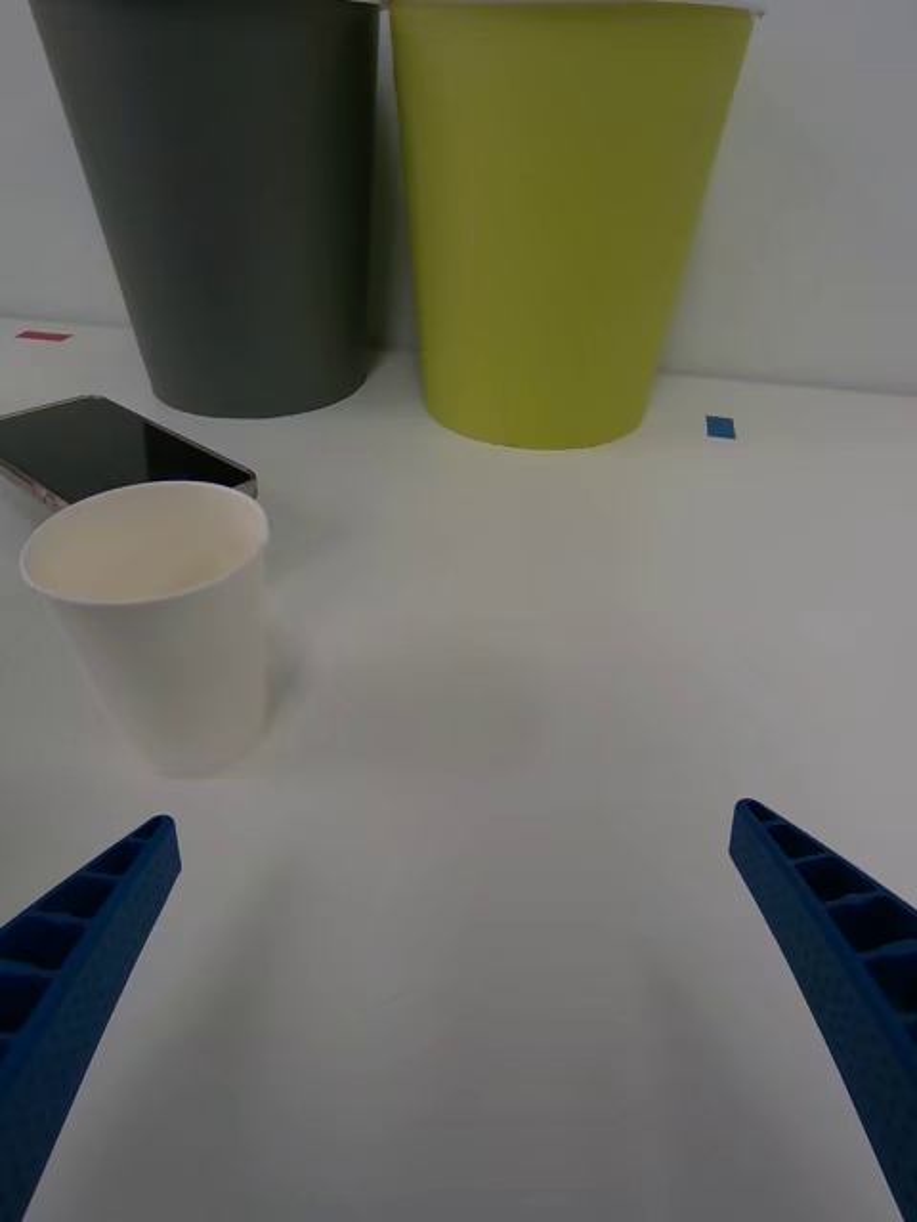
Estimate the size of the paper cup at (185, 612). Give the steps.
Actual span ≈ 9.5 cm
Opposite edges: (111, 494), (259, 728)
Span in pixels = √((259 − 111)² + (728 − 494)²) = 277 px
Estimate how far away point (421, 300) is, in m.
0.470
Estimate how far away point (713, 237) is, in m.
0.542
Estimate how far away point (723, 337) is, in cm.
58.2
